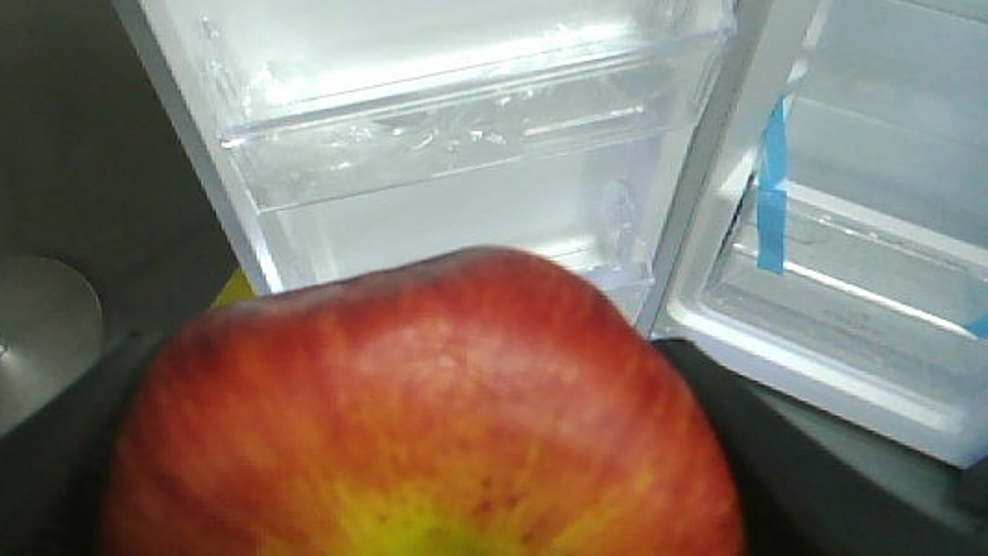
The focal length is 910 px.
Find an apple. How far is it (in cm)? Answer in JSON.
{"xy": [440, 451], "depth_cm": 8.4}
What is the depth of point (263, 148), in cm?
48.4
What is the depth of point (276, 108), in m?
0.531
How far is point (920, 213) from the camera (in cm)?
85.9
